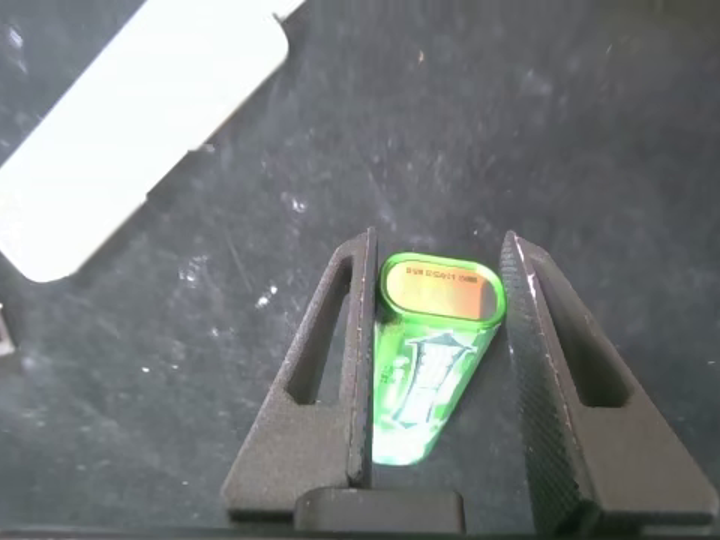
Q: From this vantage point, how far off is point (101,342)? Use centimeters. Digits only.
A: 19.8
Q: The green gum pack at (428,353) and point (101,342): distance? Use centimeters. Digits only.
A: 14.4
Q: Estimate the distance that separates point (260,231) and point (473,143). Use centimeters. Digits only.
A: 7.9
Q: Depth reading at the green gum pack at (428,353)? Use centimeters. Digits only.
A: 11.5
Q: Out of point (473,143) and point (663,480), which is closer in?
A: point (663,480)
